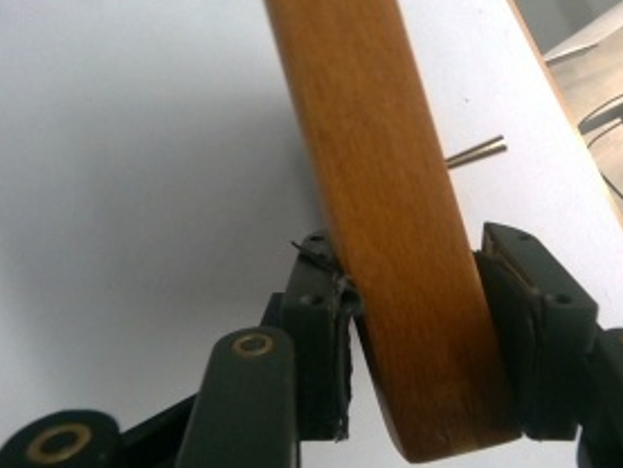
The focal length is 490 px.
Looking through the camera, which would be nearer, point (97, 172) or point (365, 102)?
point (365, 102)

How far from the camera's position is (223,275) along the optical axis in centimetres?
19.6

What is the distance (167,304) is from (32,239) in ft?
0.153

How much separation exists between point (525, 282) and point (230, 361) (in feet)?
0.168

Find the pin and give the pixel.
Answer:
[477,151]

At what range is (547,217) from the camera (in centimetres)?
33.3

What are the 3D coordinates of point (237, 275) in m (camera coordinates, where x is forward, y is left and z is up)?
(0.199, 0.029, -0.017)

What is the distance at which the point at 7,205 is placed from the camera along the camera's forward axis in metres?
0.167

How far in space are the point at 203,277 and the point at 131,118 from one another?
0.220 ft

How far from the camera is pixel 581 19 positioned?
1.459 meters

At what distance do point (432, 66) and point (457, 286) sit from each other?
0.259m

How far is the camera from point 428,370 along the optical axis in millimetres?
87

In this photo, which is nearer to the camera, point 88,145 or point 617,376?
point 617,376

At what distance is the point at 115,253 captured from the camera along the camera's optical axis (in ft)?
0.589

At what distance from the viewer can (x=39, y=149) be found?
0.177 meters

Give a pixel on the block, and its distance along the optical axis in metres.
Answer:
[383, 138], 0.093 metres

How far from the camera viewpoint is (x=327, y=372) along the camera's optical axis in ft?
0.258

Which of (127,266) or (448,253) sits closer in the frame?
(448,253)

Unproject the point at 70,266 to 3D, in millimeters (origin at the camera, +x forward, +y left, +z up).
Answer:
(171, 78, -11)
